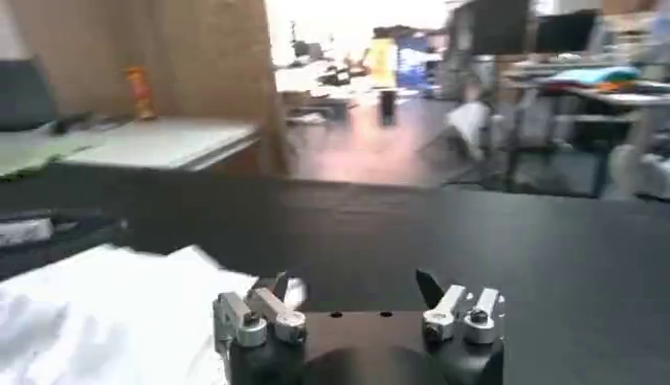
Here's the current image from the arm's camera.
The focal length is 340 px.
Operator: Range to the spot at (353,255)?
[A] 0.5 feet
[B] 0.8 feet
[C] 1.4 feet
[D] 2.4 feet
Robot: [C]
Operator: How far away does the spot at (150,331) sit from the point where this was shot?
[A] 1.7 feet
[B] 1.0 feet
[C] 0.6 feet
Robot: [B]
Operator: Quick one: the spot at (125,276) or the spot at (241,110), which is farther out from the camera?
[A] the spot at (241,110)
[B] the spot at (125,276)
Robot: [A]
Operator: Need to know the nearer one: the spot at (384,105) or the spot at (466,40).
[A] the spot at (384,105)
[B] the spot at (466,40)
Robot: [B]
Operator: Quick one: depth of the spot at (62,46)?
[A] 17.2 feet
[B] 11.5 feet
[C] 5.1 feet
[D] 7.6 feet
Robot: [C]
